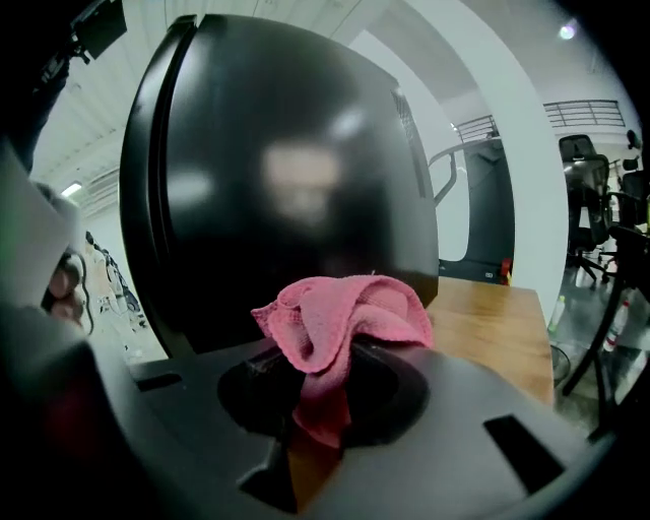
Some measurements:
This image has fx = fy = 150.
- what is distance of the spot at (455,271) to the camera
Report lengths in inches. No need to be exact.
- 35 in
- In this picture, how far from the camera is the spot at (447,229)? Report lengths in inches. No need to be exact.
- 36 in
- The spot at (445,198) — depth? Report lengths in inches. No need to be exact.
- 35 in
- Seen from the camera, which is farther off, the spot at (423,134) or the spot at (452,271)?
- The spot at (423,134)
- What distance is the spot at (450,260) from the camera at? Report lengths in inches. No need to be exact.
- 36 in
